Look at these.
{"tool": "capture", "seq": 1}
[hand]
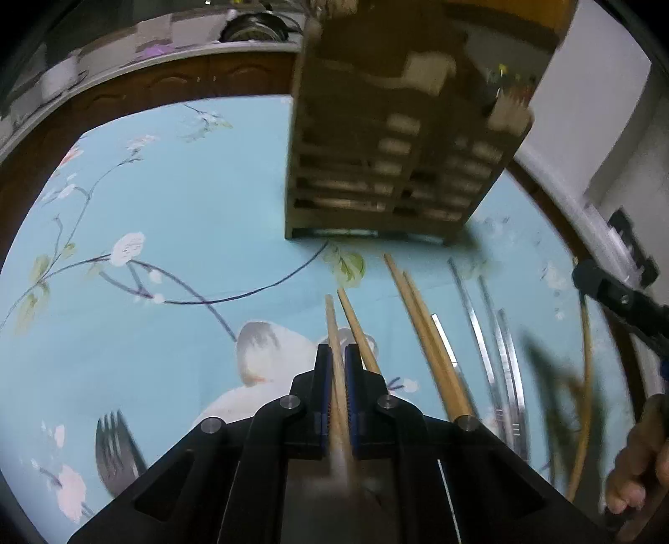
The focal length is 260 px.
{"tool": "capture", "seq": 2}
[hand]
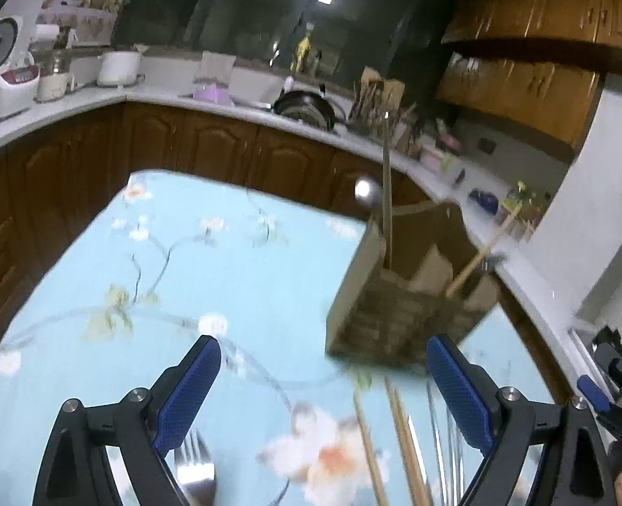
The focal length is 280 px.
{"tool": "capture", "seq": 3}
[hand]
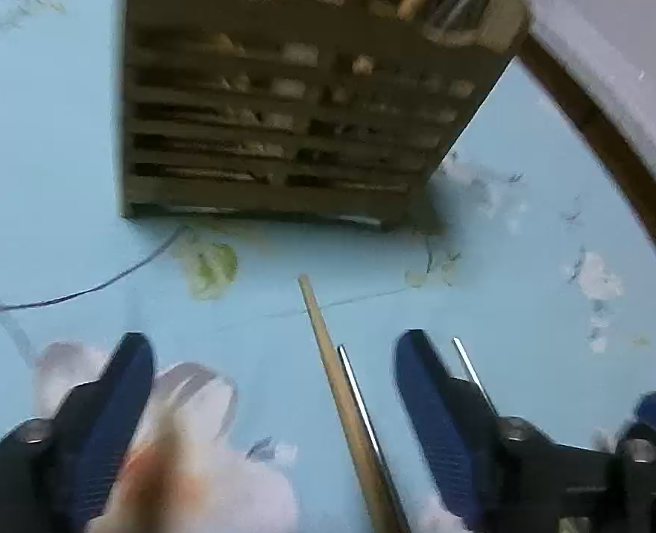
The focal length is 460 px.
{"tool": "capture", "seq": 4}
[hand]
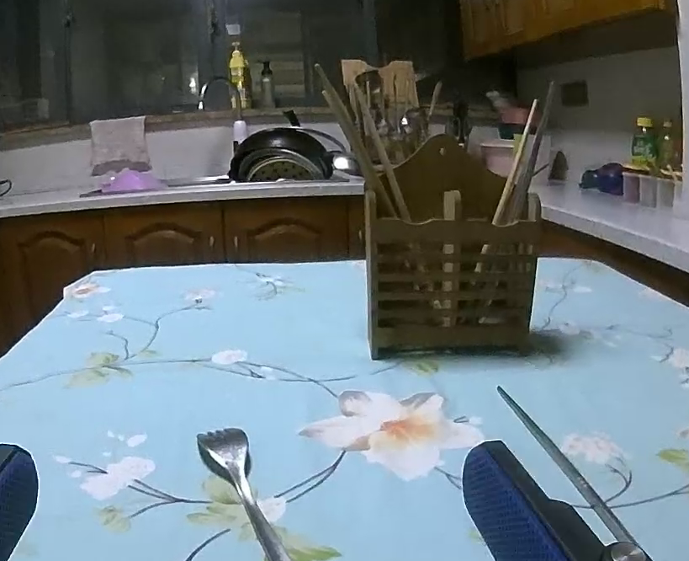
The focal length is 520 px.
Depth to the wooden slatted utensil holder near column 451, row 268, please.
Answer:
Relative to the camera, the wooden slatted utensil holder near column 451, row 268 sits at a depth of 44.1 centimetres.
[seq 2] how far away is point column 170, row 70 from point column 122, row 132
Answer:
distance from point column 122, row 132 to point column 170, row 70 is roughly 66.3 centimetres
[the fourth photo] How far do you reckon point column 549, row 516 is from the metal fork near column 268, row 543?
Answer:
Measured in 3D, the distance from point column 549, row 516 to the metal fork near column 268, row 543 is 19.8 centimetres.
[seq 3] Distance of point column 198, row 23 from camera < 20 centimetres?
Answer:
Yes.
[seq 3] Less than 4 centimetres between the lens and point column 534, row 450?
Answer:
No.
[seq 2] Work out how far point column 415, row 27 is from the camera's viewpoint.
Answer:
Point column 415, row 27 has a depth from the camera of 130.1 centimetres.
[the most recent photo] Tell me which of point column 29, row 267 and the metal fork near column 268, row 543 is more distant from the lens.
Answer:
Of point column 29, row 267 and the metal fork near column 268, row 543, the one sitting further away is point column 29, row 267.
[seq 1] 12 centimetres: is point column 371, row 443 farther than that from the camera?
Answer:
No.
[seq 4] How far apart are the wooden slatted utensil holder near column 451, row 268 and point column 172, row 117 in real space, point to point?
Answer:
The straight-line distance between the wooden slatted utensil holder near column 451, row 268 and point column 172, row 117 is 160.9 centimetres.
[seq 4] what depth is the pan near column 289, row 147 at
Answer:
The camera depth at the pan near column 289, row 147 is 149.4 centimetres.
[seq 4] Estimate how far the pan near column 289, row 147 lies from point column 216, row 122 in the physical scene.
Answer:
The pan near column 289, row 147 lies at a distance from point column 216, row 122 of about 43.6 centimetres.
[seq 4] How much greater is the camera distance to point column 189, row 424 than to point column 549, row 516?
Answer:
Taking point column 549, row 516 as the reference, point column 189, row 424 is farther away by 27.4 centimetres.
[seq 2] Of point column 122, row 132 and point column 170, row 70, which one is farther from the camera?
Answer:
Of point column 170, row 70 and point column 122, row 132, the more distant from the viewpoint is point column 170, row 70.
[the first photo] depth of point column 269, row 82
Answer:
Point column 269, row 82 is at a depth of 70.3 centimetres.
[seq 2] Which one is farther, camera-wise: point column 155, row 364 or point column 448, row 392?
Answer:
Between point column 155, row 364 and point column 448, row 392, the greater distance from the camera belongs to point column 155, row 364.
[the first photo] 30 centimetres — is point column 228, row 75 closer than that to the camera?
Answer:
No.
